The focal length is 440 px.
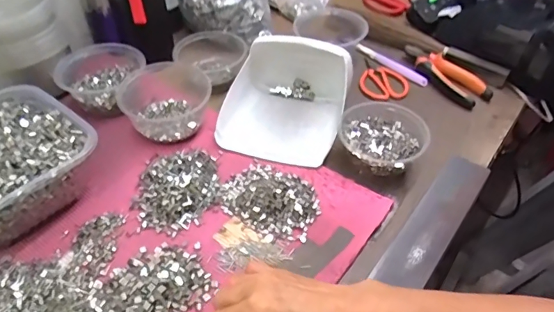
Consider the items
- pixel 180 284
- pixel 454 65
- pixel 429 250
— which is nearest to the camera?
pixel 180 284

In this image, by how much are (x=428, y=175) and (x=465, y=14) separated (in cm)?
38.8

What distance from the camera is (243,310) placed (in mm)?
330

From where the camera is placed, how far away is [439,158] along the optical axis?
0.552m

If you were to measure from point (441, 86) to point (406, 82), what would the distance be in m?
0.051

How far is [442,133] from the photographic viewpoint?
58.3 centimetres

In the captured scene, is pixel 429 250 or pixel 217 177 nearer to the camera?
pixel 429 250

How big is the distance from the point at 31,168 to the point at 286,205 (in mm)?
262

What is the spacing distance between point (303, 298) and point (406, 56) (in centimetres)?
50.0

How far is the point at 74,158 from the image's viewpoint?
459 mm

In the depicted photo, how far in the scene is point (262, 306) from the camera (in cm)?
32.6

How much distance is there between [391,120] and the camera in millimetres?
557

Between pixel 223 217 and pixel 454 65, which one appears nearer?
pixel 223 217

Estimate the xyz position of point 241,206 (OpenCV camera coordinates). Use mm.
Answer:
(-39, 56, 490)

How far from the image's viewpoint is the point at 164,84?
64.7cm

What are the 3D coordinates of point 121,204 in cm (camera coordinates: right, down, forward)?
(-17.8, 5.5, 50.5)

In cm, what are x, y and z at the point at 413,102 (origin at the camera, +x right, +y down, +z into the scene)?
(19.8, -7.7, 63.8)

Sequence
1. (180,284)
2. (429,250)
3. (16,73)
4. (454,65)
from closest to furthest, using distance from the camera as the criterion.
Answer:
(180,284) < (429,250) < (16,73) < (454,65)

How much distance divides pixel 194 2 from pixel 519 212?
74.1 cm

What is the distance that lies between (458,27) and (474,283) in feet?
2.371

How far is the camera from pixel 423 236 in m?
0.469

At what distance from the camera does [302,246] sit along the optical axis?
1.501 ft

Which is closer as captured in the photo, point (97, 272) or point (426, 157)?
point (97, 272)
